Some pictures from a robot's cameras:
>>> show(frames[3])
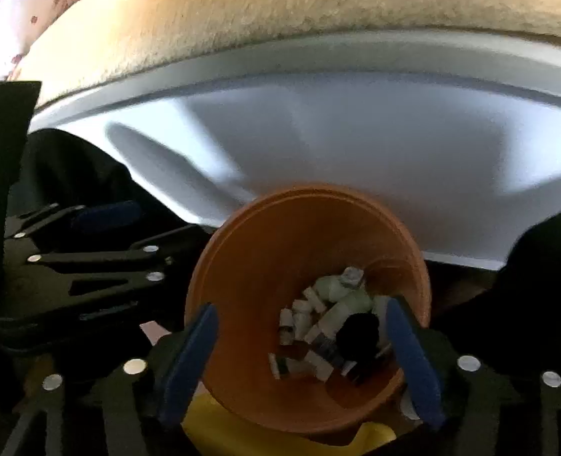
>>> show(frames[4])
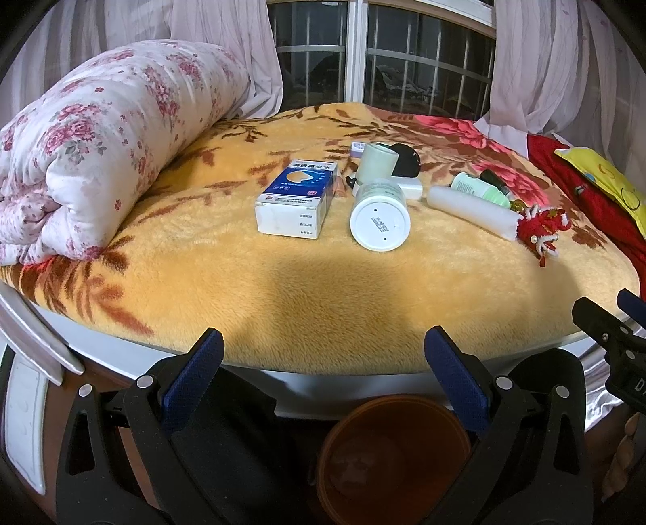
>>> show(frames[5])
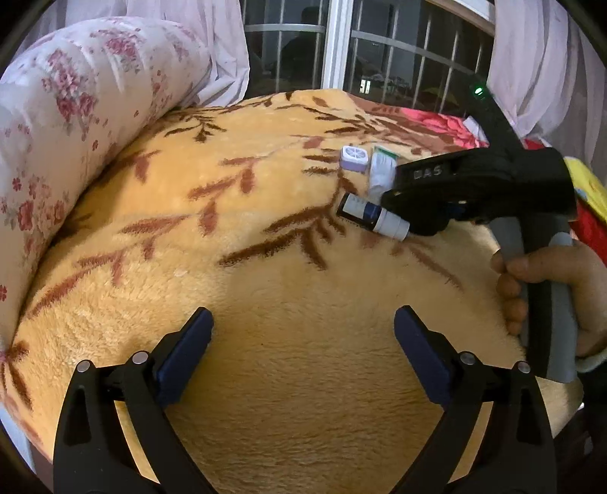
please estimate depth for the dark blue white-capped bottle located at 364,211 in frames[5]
7.4 inches
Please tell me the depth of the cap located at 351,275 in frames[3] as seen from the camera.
18.6 inches
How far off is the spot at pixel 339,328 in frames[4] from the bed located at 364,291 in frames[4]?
1.2 inches
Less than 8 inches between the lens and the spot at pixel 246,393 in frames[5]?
yes
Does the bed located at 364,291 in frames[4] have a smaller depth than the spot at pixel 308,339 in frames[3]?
yes
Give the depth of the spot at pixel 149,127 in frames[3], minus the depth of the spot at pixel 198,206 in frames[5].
4.2 inches
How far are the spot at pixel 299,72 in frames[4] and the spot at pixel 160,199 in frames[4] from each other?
27.0 inches
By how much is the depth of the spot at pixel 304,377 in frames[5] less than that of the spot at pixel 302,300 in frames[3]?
16.2 inches
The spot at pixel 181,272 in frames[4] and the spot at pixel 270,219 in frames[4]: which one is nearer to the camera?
the spot at pixel 181,272 in frames[4]
